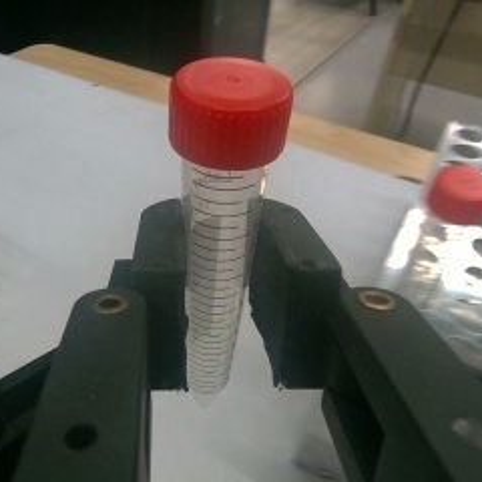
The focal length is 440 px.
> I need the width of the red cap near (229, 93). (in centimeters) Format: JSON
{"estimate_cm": 1.9}
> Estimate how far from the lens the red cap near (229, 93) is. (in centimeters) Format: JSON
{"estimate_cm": 6.4}
